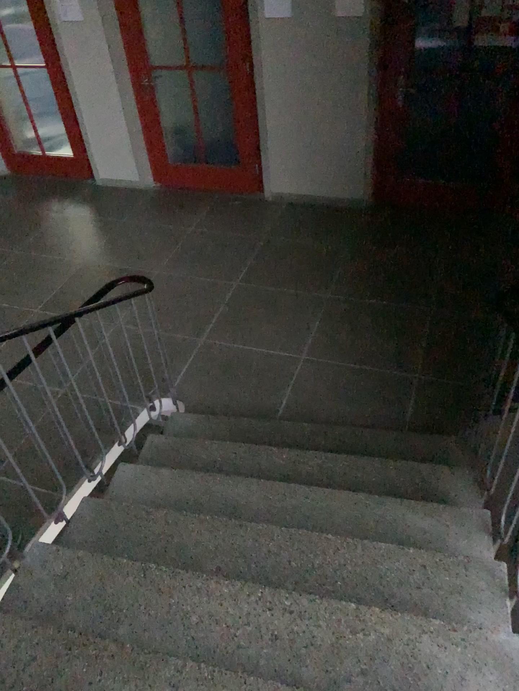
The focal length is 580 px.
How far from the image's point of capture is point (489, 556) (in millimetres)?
2111

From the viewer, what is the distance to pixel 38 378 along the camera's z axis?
2.39 m

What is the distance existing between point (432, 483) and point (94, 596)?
1.52 m

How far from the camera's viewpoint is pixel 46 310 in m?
4.22

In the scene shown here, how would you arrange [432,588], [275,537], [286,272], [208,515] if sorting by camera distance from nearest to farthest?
[432,588], [275,537], [208,515], [286,272]

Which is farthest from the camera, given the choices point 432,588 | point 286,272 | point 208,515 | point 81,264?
point 81,264

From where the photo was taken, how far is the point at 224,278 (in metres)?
4.48

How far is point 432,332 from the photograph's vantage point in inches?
151

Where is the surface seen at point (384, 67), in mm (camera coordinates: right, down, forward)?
(944, -2038, 4328)

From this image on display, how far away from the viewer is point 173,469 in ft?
8.96

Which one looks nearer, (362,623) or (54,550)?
(362,623)

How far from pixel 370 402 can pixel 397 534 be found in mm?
1258

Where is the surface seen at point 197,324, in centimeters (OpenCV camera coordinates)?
(-43, -10, 409)

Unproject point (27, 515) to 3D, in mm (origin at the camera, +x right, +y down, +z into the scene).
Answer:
(-1153, 886, 2871)

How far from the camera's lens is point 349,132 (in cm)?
471

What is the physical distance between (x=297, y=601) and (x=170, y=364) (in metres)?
2.21

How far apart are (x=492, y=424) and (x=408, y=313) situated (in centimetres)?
141

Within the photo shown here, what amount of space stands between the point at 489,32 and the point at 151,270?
301 cm

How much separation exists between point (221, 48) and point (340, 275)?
215 cm

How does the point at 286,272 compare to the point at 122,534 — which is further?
the point at 286,272

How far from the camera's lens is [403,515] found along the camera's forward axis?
233 centimetres

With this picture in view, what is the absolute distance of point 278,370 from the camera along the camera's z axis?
3691 mm

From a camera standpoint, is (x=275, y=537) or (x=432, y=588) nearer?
(x=432, y=588)
